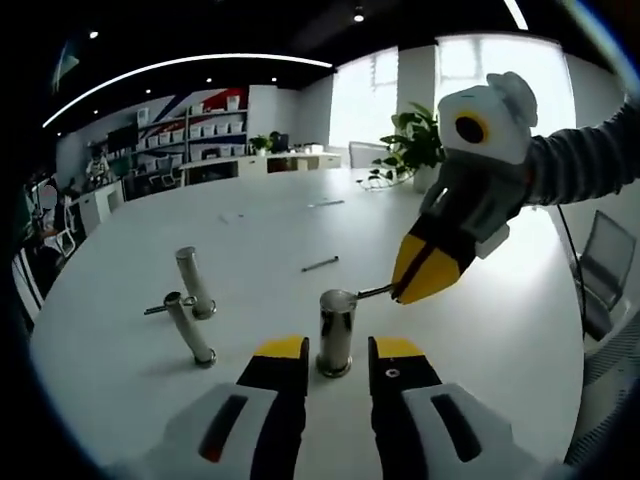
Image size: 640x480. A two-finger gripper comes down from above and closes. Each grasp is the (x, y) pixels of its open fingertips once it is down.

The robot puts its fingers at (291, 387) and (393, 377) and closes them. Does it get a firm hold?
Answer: No

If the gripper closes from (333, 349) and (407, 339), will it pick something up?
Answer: No

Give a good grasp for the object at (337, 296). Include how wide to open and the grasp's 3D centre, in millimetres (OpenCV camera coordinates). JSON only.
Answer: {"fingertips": [[316, 305], [359, 373]], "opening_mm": 61, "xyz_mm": [1, 56, 122]}

